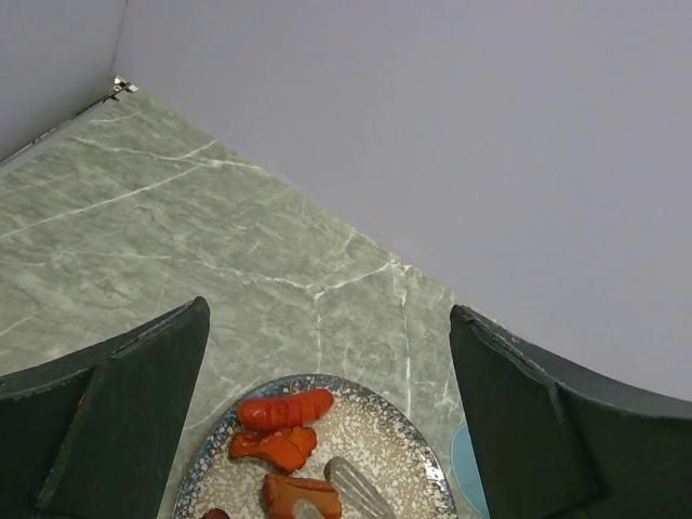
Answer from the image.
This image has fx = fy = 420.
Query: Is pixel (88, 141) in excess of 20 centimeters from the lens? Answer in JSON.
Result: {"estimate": true}
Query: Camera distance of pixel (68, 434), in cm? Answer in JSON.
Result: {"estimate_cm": 7.6}
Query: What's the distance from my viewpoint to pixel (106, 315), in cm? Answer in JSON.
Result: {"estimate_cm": 36.1}
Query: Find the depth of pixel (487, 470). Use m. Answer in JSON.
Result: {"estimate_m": 0.111}
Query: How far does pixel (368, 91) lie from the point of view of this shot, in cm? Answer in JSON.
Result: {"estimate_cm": 50.6}
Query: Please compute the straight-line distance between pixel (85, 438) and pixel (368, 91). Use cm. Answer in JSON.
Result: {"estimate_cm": 49.5}
